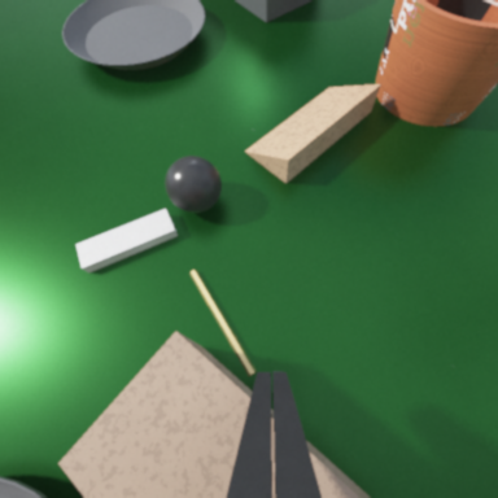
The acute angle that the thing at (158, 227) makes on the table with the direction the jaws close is 26 deg.
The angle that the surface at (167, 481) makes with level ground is 0 deg.
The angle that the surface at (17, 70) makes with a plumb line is 90 deg.
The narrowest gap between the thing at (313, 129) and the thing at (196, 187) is 1.6 inches.
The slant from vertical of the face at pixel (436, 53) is 5 deg.
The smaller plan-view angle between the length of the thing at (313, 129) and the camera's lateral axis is 44 deg.
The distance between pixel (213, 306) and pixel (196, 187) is 3.1 inches.
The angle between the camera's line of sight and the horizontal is 65 deg.
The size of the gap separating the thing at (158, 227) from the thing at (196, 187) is 0.3 inches.
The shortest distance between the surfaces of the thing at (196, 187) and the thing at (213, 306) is 1.6 inches.
